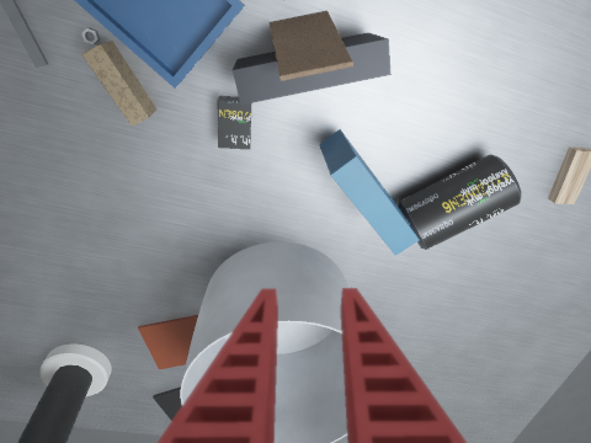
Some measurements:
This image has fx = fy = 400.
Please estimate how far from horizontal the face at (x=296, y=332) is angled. around 0 degrees
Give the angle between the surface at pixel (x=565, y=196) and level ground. around 1 degree
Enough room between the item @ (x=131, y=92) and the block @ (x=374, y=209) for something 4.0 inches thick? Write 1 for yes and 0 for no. 1
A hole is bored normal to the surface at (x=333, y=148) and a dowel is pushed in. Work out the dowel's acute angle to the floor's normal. around 90 degrees
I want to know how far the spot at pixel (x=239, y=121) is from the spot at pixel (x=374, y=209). around 6.6 inches
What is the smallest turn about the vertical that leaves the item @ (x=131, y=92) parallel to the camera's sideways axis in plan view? around 65 degrees
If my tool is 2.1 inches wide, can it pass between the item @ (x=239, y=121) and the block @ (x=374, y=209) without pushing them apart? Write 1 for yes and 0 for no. 1
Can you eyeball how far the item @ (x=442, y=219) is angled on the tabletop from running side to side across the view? around 30 degrees
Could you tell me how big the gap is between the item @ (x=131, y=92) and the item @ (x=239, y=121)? around 2.6 inches
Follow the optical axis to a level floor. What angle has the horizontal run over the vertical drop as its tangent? around 29 degrees
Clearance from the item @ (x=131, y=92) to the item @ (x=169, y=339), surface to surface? around 10.9 inches
